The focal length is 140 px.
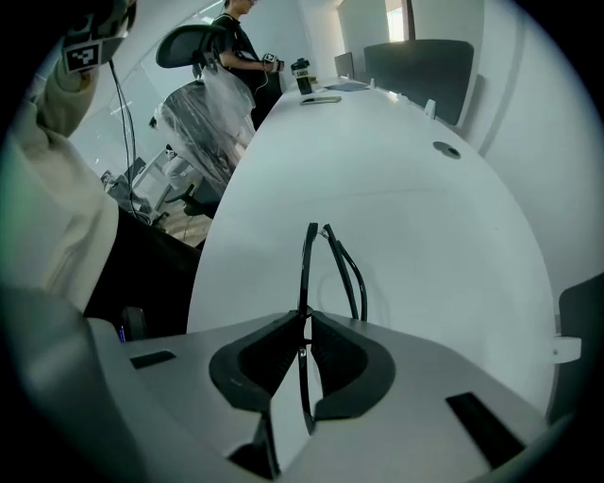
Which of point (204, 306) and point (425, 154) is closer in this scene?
point (204, 306)

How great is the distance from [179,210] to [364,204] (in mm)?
2423

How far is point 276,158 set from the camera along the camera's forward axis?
0.893ft

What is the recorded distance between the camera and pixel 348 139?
26.0cm

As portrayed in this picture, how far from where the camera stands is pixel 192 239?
1.319 meters

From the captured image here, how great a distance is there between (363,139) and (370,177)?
0.135m

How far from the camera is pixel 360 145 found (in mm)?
241

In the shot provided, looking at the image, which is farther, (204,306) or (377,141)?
(377,141)

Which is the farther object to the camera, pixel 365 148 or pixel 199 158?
pixel 199 158

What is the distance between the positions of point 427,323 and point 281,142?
0.416 meters

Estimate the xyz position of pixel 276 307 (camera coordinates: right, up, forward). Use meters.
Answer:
(-0.030, -0.069, 0.139)

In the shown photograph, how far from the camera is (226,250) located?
7.31 inches

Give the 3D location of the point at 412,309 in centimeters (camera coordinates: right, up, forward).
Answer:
(10.3, -6.6, 11.0)

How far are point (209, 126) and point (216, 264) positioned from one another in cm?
56.5

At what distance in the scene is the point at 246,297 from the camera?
0.149 m

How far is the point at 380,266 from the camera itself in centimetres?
13.6

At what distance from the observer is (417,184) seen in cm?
17.5
